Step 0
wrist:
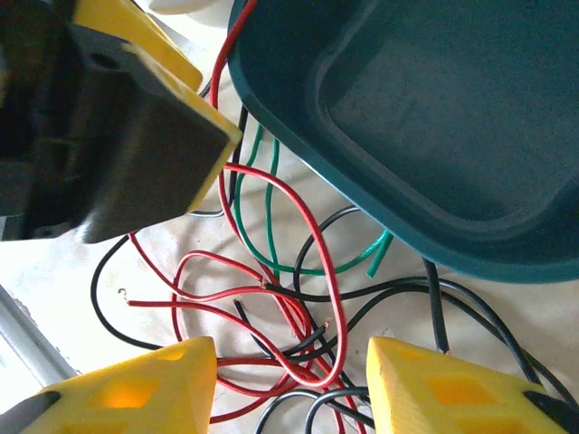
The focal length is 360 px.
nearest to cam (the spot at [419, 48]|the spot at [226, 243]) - The spot at [419, 48].
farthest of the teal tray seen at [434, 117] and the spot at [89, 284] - The spot at [89, 284].
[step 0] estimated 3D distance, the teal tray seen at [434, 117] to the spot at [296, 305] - 0.113 m.
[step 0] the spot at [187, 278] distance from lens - 0.212 m.
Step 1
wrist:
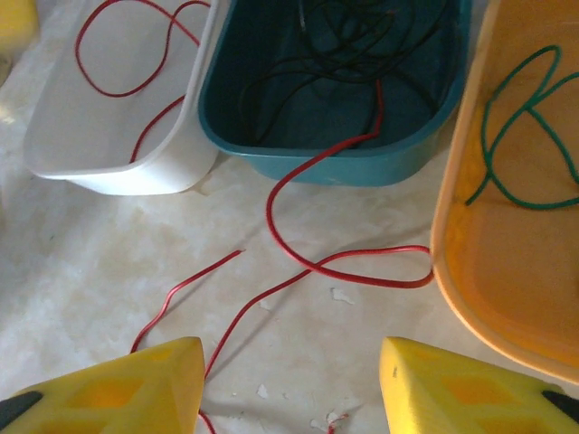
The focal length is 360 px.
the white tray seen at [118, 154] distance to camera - 0.345 m.
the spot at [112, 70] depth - 0.369 m.
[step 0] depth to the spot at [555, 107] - 0.154 m.
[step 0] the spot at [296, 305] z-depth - 0.176 m.
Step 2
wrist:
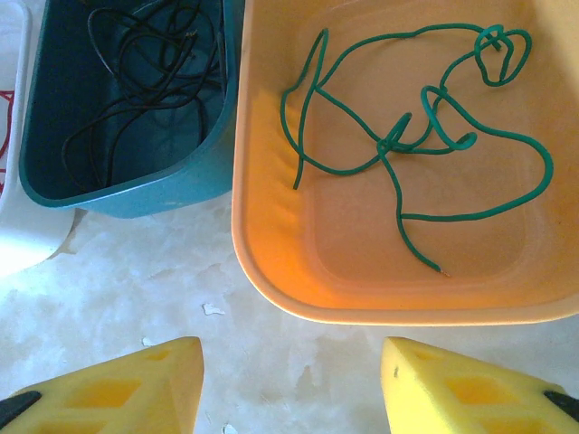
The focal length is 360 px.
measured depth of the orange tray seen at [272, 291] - 0.154 m.
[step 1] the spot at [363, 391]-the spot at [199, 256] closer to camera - The spot at [363, 391].
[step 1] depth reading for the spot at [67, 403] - 0.061 m.
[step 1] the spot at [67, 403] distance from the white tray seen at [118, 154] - 0.327 m.
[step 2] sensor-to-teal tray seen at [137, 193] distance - 0.210 m.
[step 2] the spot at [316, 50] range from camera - 0.261 m.
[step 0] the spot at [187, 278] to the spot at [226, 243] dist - 0.033 m.
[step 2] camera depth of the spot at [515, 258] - 0.182 m.
